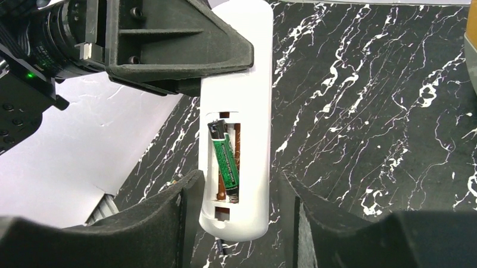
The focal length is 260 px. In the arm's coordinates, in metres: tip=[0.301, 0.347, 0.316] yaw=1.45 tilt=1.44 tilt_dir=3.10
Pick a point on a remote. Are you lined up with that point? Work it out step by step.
Remote: pixel (239, 148)
Going straight down, the gripper lands at: (239, 175)
Error right in the image ≈ 0.005 m
Error up in the image ≈ 0.013 m
Image right, in the arm's axes = (cos(yaw), sin(yaw)) = (cos(1.45), sin(1.45)) = (0.121, 0.993)
Image up, in the arm's axes = (-sin(yaw), cos(yaw)) = (-0.993, 0.121)
Move = error right × image right + error up × image up = 0.005 × (0.121, 0.993) + 0.013 × (-0.993, 0.121) = (-0.012, 0.007) m
New position = tip + move = (0.301, 0.347) + (-0.012, 0.007) = (0.289, 0.354) m
Length of the move = √((-0.012)² + 0.007²) = 0.014 m
Lined up (within 0.02 m)? 0.014 < 0.02, so yes
